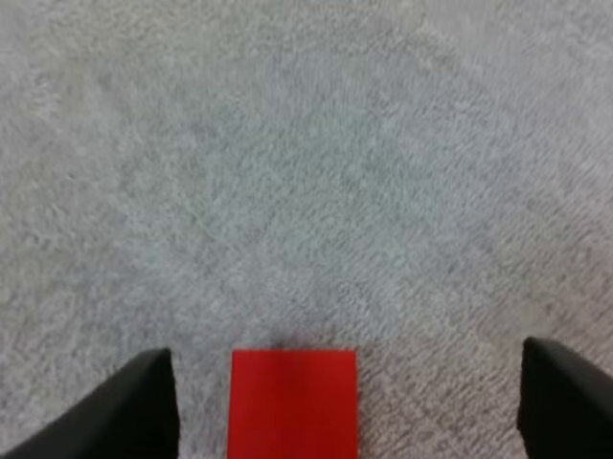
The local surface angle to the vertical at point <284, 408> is 90 degrees.
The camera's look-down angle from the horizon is 73 degrees.
